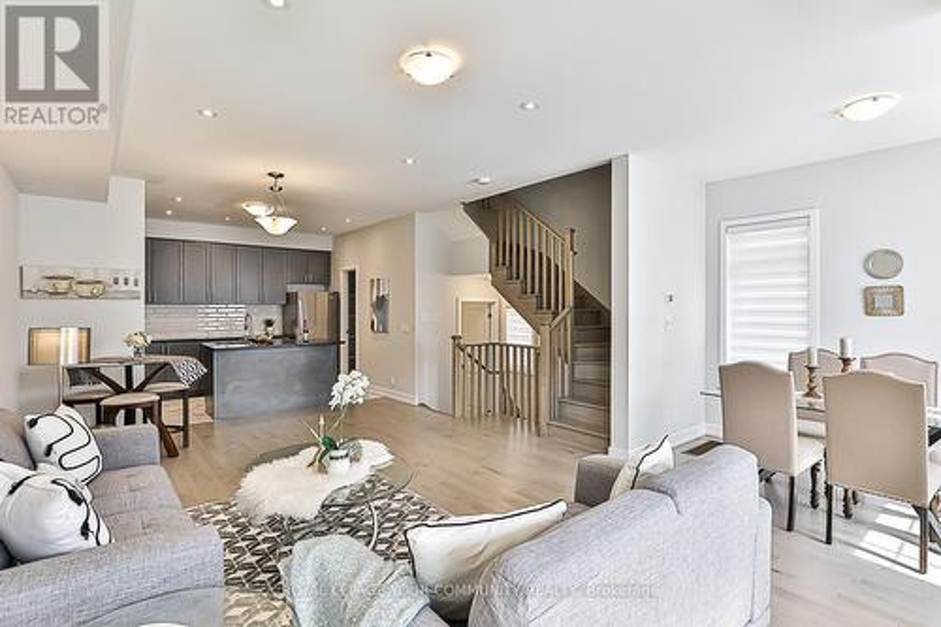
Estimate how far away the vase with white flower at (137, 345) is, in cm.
464.5
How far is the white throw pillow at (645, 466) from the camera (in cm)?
180.7
